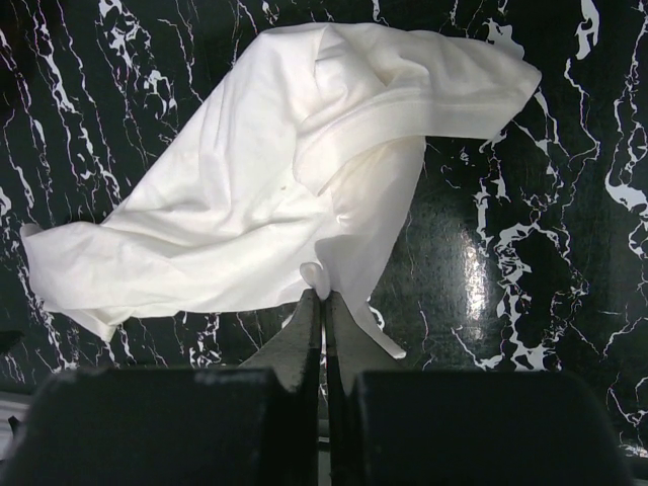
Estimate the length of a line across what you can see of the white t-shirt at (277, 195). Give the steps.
True span ≈ 24.3 cm
Endpoints: (271, 306), (288, 26)
Apparent span = √((288 − 271)² + (306 − 26)²) = 281 px
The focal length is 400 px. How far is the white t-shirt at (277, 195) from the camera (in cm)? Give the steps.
Distance = focal length × true span ÷ apparent span = 400 × 24.3 ÷ 281 = 34.6 cm
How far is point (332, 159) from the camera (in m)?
0.28
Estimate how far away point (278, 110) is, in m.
0.31
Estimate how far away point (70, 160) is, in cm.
45.4
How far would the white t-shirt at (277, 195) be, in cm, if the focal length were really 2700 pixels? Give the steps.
Distance = focal length × true span ÷ apparent span = 2700 × 24.3 ÷ 281 = 233.5 cm
